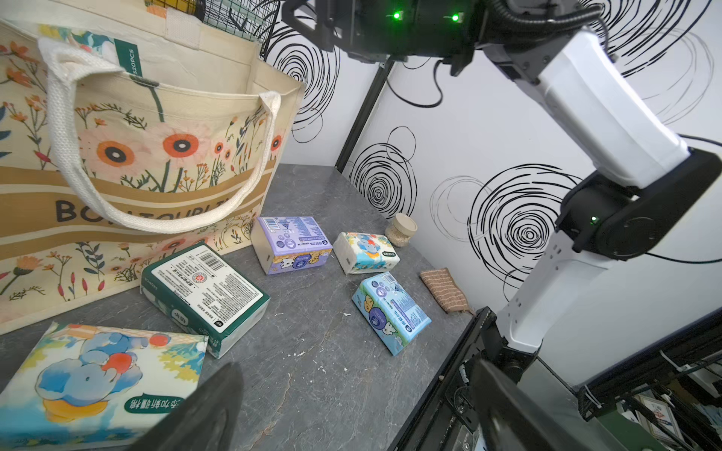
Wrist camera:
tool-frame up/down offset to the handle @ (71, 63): 104 mm up
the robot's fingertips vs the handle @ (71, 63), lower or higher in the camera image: Lower
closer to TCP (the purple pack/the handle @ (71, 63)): The handle
